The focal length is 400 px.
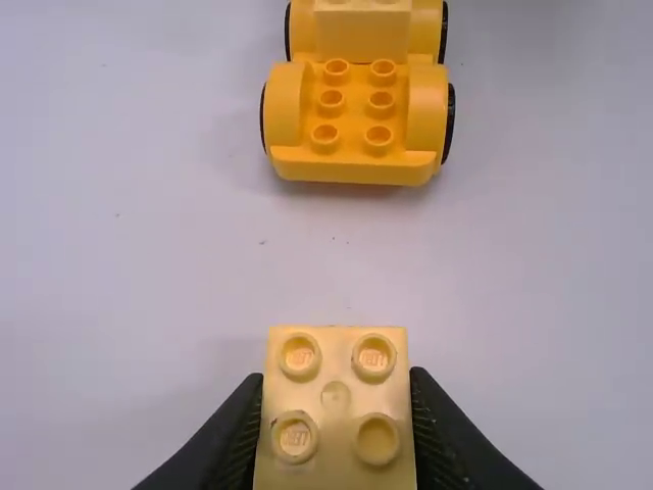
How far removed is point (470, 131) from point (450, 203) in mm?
36

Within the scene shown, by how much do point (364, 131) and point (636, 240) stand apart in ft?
0.302

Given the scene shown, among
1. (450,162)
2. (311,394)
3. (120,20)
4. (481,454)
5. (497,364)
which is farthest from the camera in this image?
(120,20)

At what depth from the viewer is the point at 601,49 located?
0.172m

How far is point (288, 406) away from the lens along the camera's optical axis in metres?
0.085

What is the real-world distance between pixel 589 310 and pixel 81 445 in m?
0.143

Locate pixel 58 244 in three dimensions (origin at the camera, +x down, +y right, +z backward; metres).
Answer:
(-0.001, -0.094, -0.133)

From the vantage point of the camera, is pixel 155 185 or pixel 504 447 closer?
pixel 504 447

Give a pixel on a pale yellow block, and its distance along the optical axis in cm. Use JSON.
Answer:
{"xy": [337, 396], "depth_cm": 8.5}

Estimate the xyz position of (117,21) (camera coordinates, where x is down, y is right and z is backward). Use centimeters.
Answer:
(-11.5, -11.1, -20.1)

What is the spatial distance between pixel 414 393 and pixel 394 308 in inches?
1.46

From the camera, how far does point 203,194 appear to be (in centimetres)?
14.1

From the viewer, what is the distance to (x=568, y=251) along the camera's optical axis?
123 millimetres

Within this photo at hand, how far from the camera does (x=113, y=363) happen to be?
0.112 metres

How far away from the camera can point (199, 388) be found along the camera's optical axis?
107 millimetres

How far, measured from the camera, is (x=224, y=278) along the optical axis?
124 millimetres

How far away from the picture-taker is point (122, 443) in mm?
101

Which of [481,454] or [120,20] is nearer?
[481,454]
